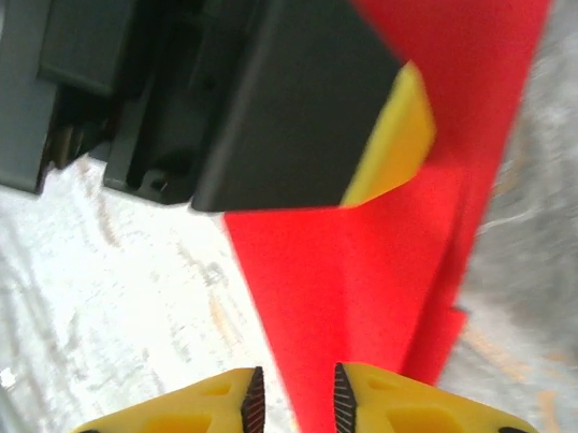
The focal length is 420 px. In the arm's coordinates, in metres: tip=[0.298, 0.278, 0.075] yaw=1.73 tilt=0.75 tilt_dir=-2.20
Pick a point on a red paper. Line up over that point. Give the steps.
Red paper: pixel (356, 285)
Spot straight below the gripper: (397, 337)
Offset right in the image: about -0.015 m
Offset up in the image: about 0.018 m
Image right, in the arm's axes = (cos(yaw), sin(yaw)) = (cos(1.73), sin(1.73)) = (-0.159, 0.987)
Image up, in the arm's axes = (-sin(yaw), cos(yaw)) = (-0.987, -0.159)
Move = offset right * image right + offset up * image up = -0.015 * (-0.159, 0.987) + 0.018 * (-0.987, -0.159) = (-0.015, -0.018) m
Target = tip + move = (0.298, 0.278) + (-0.015, -0.018) = (0.283, 0.260) m
Length of the move = sqrt((-0.015)^2 + (-0.018)^2) = 0.023 m
Lined up already (within 0.02 m)? 0.023 >= 0.02, so no
